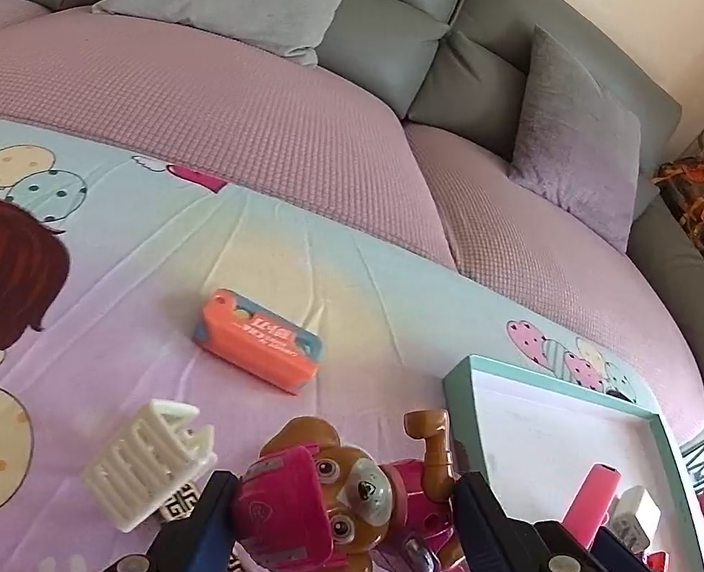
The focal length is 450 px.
- I'd like to know the distance between the point at x=274, y=374 and the point at x=278, y=68. (Unit: millimeters)
- They're about 549 mm apart.
- Depth reading at the point at x=44, y=155? (Unit: millimeters)
- Somewhere near 269 mm.
- Is the point at x=278, y=68 nearer to the camera than the point at x=232, y=313, or the other way round?
- The point at x=232, y=313, by the look of it.
- Given the point at x=513, y=330 and the point at x=208, y=356, return the one closer to the camera.
- The point at x=208, y=356 is closer.
- quick q: the point at x=64, y=563 under 80 mm from the cam? (Y/N)
- N
- Quick one: depth of the point at x=274, y=374? (Unit: millimeters)
- It's about 228 mm away.
- dist the point at x=44, y=155 to the point at x=232, y=313? (Unit: millimeters)
- 210 mm or so.
